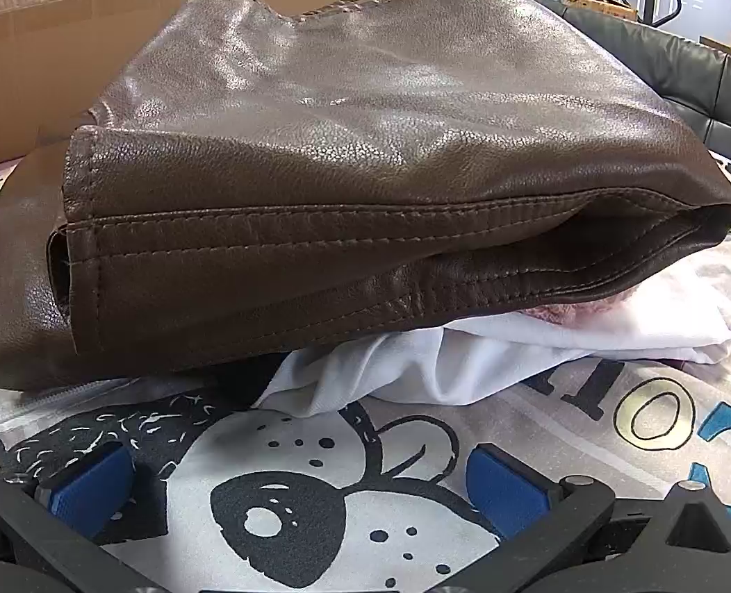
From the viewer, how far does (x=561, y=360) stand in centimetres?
17.4

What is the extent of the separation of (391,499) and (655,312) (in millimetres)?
133

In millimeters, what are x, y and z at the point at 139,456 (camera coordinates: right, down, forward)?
(-66, 48, 138)

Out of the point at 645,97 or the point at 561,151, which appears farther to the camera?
the point at 645,97

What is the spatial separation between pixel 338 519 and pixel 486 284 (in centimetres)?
7.3

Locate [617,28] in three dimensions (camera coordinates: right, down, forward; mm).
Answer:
(793, -819, 1290)

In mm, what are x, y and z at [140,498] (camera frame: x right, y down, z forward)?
(-61, 56, 125)

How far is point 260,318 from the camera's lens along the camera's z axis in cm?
12.0

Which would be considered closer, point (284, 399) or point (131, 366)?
point (131, 366)

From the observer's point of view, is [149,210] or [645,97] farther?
[645,97]

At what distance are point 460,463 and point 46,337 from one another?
127 mm

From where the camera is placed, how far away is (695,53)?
3.719 feet

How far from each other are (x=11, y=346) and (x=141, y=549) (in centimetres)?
7.2

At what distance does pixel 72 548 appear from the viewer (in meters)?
0.058

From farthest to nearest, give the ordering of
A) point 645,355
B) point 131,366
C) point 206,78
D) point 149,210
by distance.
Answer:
point 645,355 → point 206,78 → point 131,366 → point 149,210

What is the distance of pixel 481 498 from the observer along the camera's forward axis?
12.7 cm

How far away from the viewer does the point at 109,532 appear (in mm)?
115

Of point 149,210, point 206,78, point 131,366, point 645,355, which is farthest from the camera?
point 645,355

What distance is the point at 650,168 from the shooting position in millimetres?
112

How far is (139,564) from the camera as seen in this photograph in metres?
0.108

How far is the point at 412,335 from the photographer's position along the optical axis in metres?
0.150

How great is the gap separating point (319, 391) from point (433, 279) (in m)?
0.049

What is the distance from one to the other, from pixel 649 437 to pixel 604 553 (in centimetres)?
9.7
